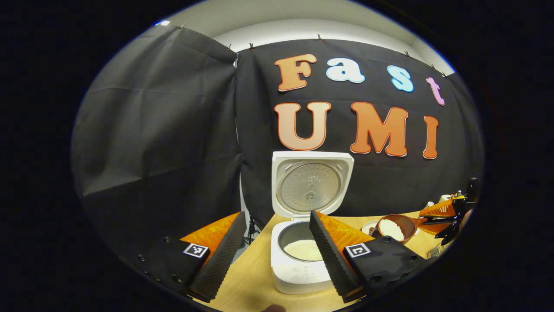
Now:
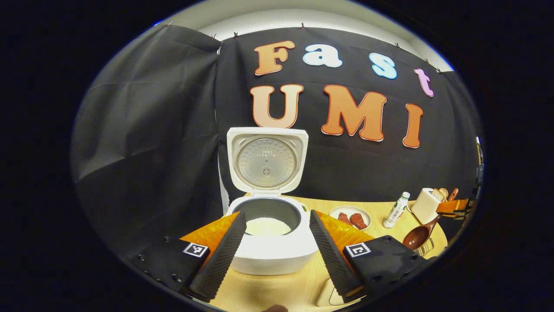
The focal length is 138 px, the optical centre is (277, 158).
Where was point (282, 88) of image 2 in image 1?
[309, 106]
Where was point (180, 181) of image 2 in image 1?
[203, 203]
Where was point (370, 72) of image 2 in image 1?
[391, 86]
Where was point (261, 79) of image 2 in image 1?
[285, 95]
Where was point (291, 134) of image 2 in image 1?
[338, 158]
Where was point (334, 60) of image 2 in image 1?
[357, 75]
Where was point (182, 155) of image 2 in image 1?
[205, 176]
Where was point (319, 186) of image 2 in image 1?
[348, 204]
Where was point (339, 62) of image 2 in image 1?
[362, 77]
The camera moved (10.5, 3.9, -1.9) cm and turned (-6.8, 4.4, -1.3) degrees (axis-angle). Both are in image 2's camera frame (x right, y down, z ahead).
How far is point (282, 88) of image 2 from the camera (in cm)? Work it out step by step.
Match in image 1: (309, 106)
Lens distortion: too large to triangulate
Depth by eye ≈ 71.4 cm
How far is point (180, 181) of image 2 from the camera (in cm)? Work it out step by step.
Match in image 1: (203, 203)
Lens distortion: too large to triangulate
Depth by eye ≈ 66.9 cm
